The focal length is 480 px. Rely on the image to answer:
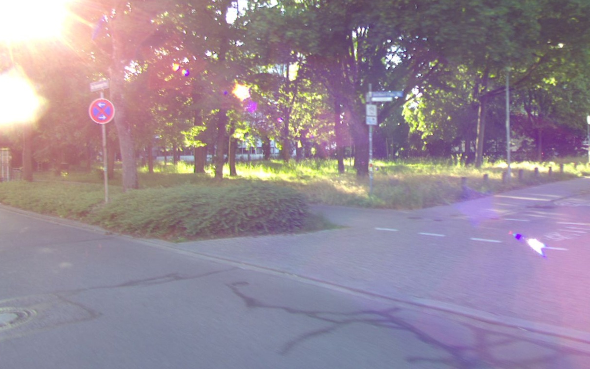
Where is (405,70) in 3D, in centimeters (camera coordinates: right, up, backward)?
(373, 373, -1587)

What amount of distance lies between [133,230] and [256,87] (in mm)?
11186

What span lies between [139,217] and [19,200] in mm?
8861

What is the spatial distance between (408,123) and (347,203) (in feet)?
73.0

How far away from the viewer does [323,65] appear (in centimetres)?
1570

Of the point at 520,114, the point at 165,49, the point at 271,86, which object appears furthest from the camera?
the point at 520,114

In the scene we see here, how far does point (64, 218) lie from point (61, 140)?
19617 millimetres

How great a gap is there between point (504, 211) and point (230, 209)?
19.7 ft

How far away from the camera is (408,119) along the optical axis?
1338 inches

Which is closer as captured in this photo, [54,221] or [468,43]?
[468,43]

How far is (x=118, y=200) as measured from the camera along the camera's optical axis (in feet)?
39.7

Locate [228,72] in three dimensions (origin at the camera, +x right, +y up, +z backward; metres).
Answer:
(-2.33, 3.85, -17.22)

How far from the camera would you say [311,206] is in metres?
9.85

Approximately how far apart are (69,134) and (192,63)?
641 inches

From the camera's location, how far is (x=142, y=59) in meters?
16.7

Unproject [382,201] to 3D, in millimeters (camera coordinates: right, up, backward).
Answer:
(2255, -418, -12387)

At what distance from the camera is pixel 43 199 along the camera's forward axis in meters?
15.2

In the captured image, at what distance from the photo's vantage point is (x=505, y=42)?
12585mm

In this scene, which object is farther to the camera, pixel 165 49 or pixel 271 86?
pixel 271 86

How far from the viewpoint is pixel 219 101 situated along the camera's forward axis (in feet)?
56.2

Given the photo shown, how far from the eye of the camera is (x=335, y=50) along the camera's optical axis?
13.3m

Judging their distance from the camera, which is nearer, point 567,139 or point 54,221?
point 54,221

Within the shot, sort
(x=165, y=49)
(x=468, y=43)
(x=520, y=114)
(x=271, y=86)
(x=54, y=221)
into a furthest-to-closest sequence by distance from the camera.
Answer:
(x=520, y=114), (x=271, y=86), (x=165, y=49), (x=54, y=221), (x=468, y=43)
